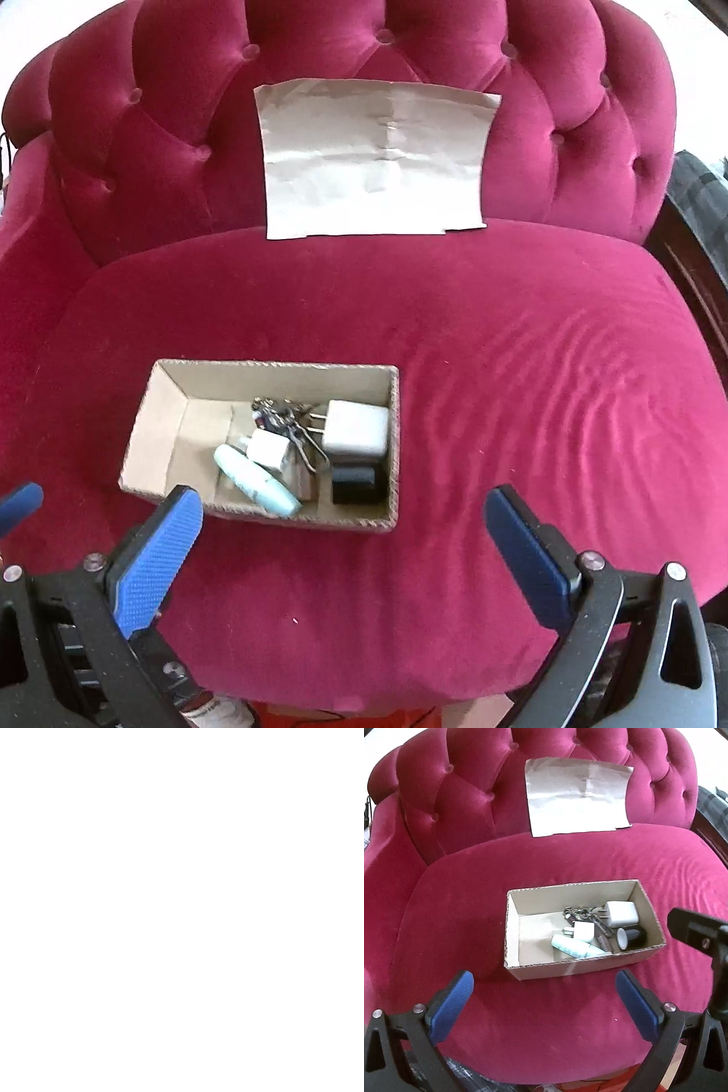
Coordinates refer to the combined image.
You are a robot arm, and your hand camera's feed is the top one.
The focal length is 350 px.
<question>Please compute the straight-line distance between the larger @ (354,430) and the red seat @ (492,347). Round it.</question>
<answer>17 cm</answer>
<question>Of the two, the larger @ (354,430) and the spot at (593,307), which is closest to the camera?</question>
<answer>the larger @ (354,430)</answer>
<question>Is it the case that the smaller @ (269,447) is closer to the camera than the red seat @ (492,347)?</question>
<answer>yes</answer>
